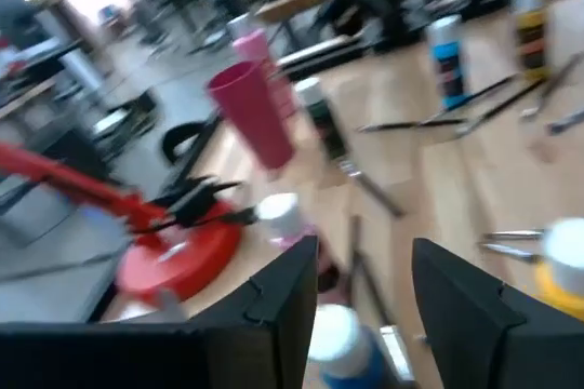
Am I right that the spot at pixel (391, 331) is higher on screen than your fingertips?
no
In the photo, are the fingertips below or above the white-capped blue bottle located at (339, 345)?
above
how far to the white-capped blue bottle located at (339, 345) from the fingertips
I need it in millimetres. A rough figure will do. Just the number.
65
